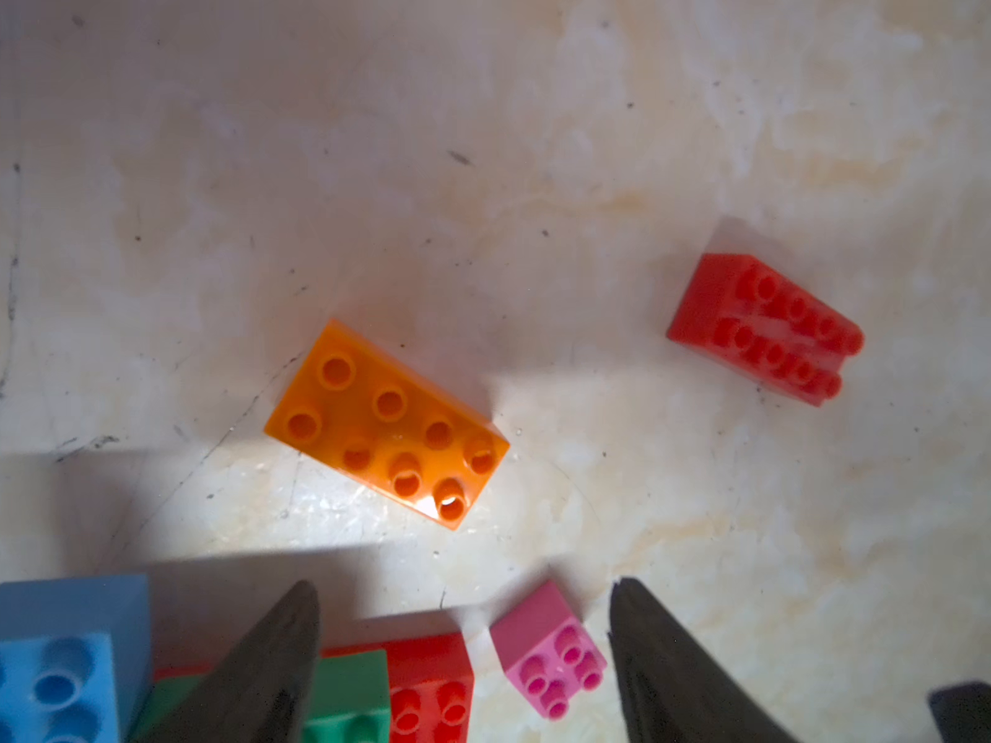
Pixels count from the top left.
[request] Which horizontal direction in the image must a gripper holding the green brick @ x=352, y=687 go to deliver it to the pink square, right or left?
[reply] right
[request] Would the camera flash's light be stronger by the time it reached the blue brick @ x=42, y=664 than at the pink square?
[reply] yes
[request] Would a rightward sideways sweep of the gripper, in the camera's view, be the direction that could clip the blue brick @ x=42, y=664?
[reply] no
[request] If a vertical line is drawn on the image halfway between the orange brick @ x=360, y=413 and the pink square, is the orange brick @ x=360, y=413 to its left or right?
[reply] left
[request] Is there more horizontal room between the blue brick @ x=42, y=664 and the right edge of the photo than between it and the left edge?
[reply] yes
